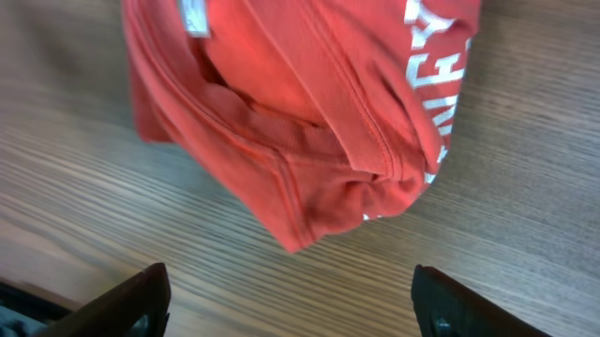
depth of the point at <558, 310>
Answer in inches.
8.8 in
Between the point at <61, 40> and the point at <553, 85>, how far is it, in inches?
14.2 in
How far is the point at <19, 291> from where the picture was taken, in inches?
15.9 in
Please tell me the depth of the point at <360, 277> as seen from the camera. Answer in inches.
10.2 in
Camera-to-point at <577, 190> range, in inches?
7.6 in
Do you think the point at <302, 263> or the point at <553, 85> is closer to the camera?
The point at <553, 85>
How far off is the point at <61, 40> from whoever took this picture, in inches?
9.9 in
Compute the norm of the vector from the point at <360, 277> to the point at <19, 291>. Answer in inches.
17.9 in
